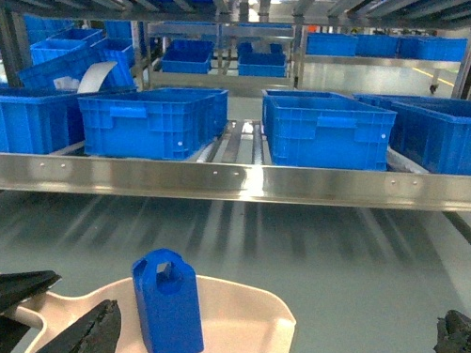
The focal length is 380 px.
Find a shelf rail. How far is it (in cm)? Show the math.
Position in the image: (230, 184)
Opposite edges: (229, 199), (231, 163)
Size in pixels = √((231 - 229)² + (199 - 163)²) = 36 px
Actual size ≈ 9.7 cm
Distance = focal length × actual size / size in pixels = 380 × 9.7 / 36 = 102.4 cm
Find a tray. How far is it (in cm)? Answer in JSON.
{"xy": [240, 351], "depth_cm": 32.1}
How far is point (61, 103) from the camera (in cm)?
106.3
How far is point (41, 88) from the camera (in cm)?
143.0
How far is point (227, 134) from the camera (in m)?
1.613
